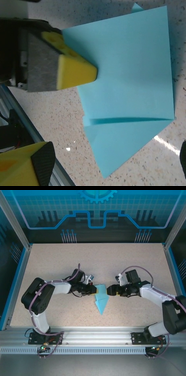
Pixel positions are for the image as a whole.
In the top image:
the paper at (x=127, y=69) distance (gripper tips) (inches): 3.1
